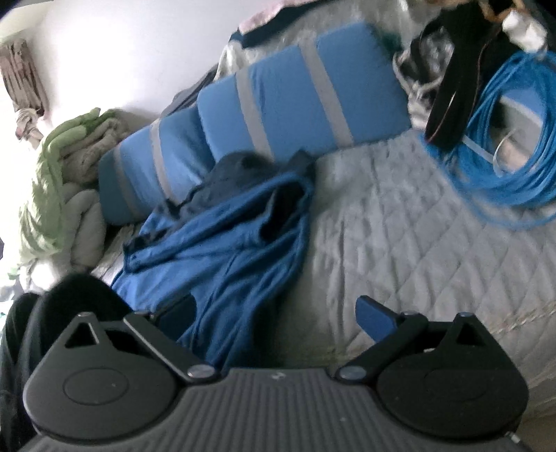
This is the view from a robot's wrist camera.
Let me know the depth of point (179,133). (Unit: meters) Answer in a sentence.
The distance from the camera to point (179,133) is 0.756 m.

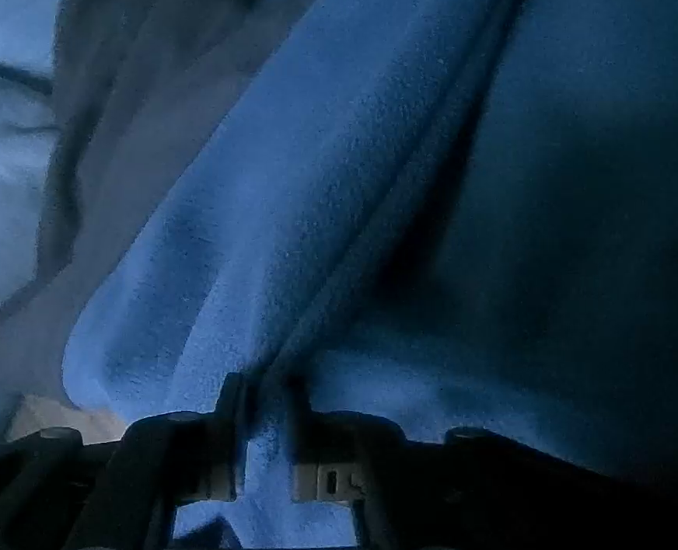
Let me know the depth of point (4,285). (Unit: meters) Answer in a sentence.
The distance from the camera to point (4,285) is 0.346 m.

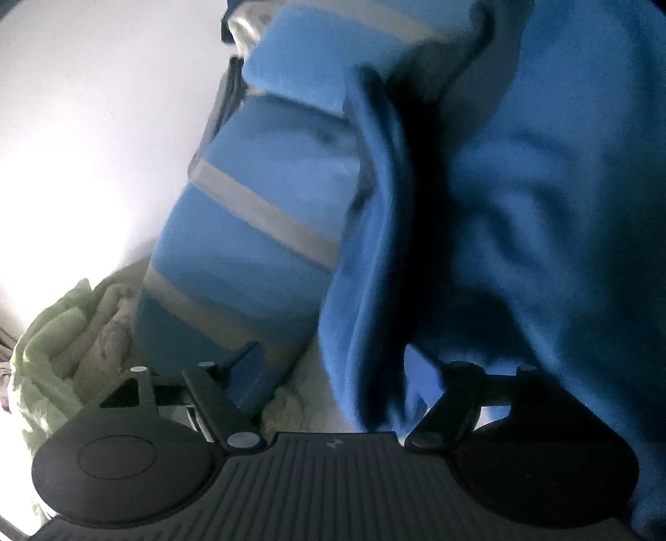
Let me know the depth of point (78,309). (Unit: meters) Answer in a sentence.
The distance from the camera to point (78,309) is 0.525 m.

